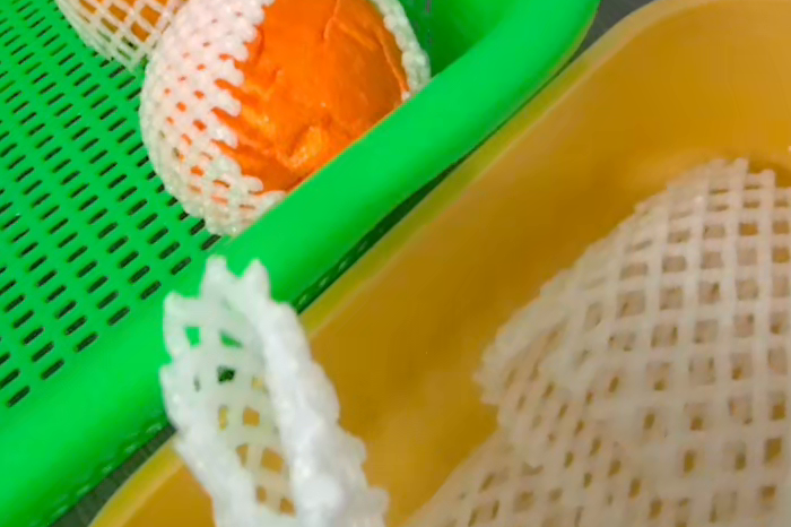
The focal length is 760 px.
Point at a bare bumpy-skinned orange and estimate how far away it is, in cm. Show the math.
Position in the image: (321, 86)
Edge pixels: (233, 129), (380, 15)
Size in pixels = √((380 - 233)² + (129 - 15)²) = 186 px
Real size ≈ 4.7 cm
Distance = focal length × real size / size in pixels = 760 × 4.7 / 186 = 19.2 cm
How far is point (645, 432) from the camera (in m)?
0.158
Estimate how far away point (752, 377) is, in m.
0.157
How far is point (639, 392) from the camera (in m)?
0.160
